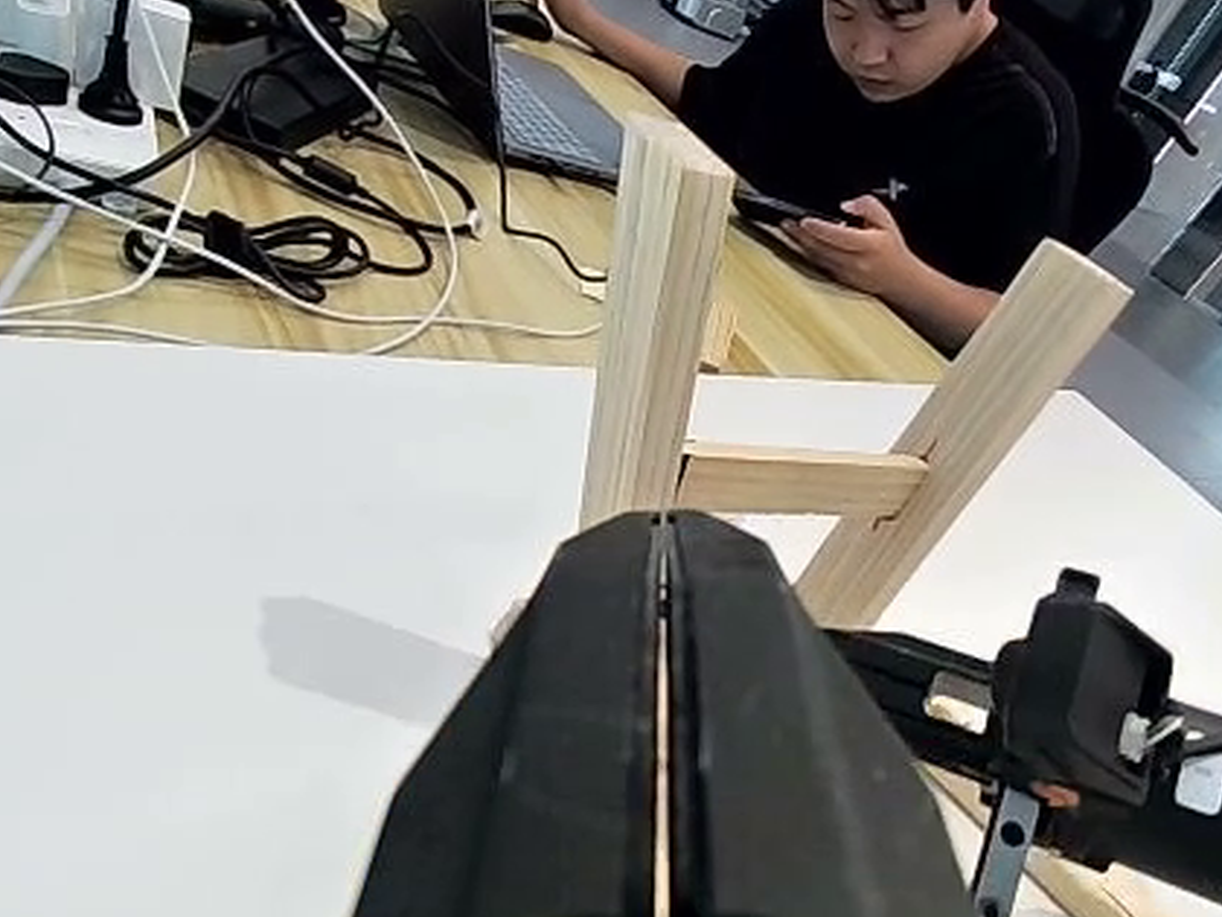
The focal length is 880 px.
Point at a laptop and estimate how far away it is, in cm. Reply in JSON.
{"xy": [528, 103], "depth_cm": 94.9}
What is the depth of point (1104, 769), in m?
0.238
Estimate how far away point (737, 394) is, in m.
0.654
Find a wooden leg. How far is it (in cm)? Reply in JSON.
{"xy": [1063, 301], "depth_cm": 31.7}
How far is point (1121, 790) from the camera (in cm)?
24.5
